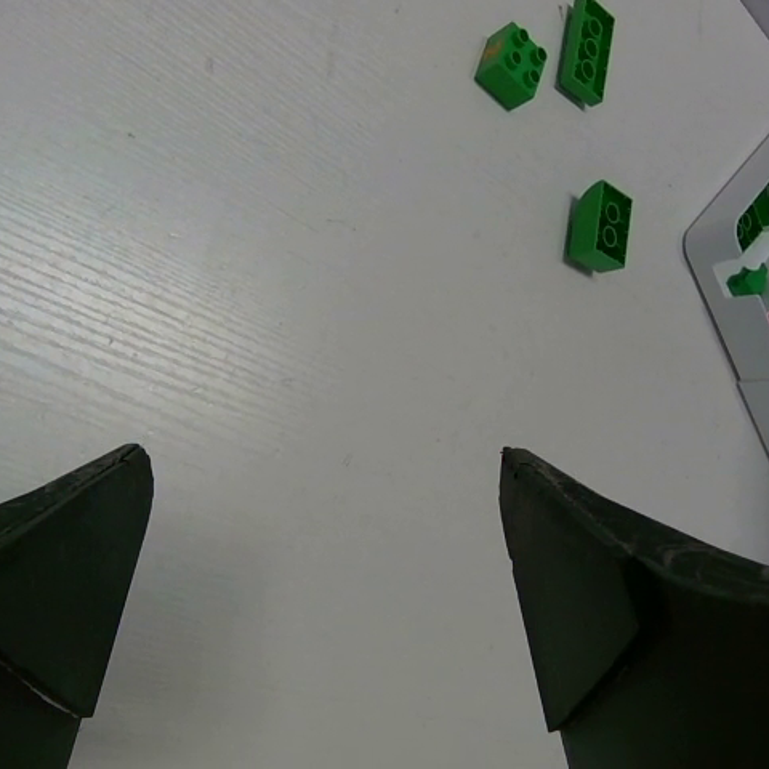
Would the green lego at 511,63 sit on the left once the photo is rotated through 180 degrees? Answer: yes
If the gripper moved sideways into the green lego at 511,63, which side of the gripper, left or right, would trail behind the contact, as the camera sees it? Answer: left
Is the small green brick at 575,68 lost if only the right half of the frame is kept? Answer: no
